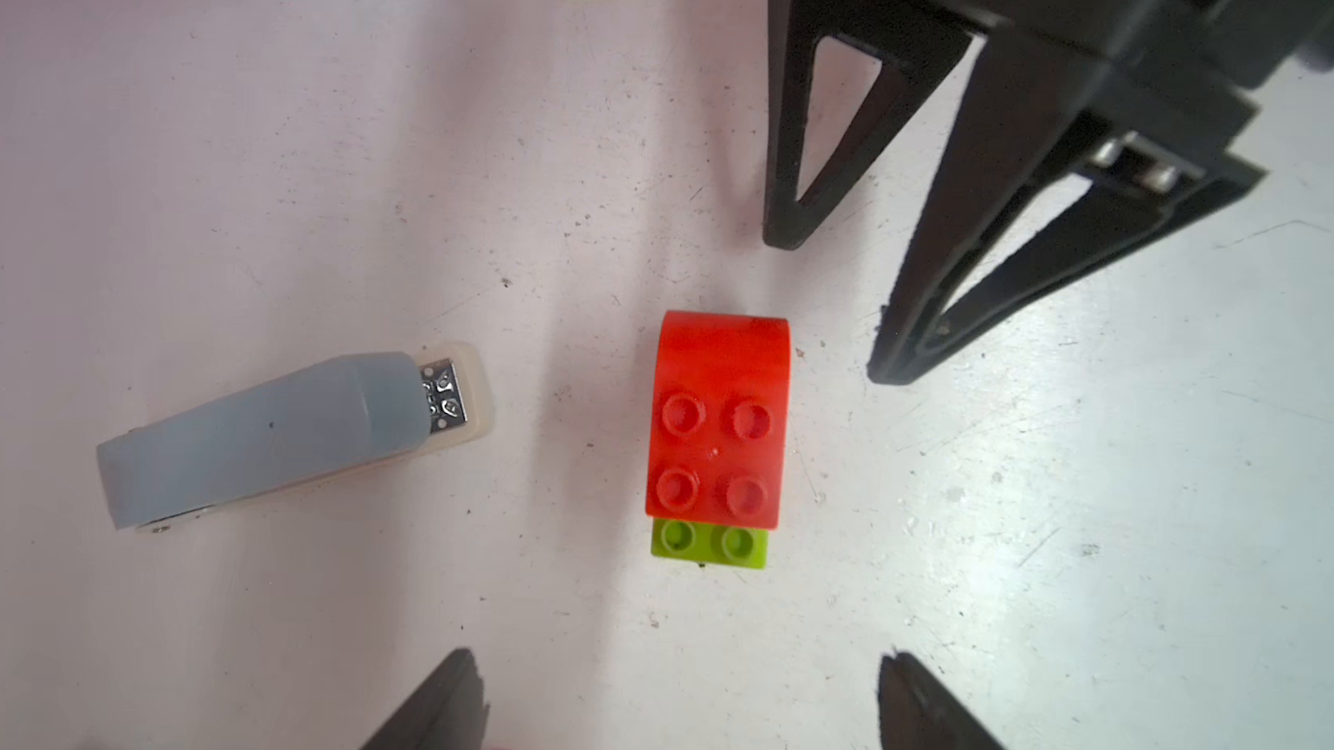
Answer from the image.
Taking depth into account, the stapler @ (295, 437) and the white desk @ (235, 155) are 6.2 inches apart.
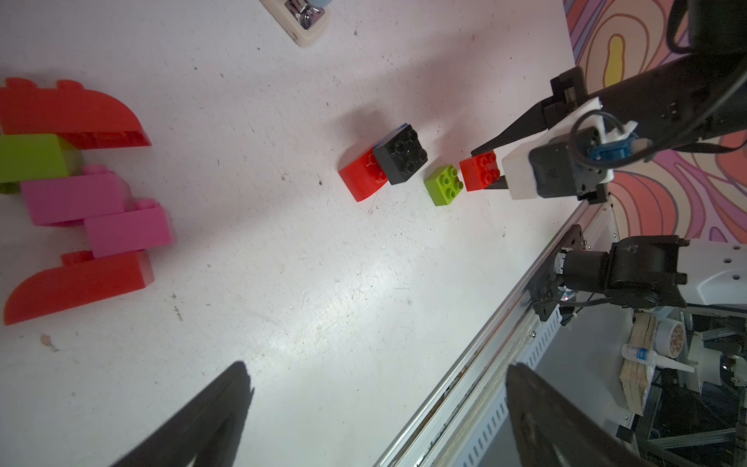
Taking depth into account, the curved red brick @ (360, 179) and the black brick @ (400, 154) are 1.7 inches apart.
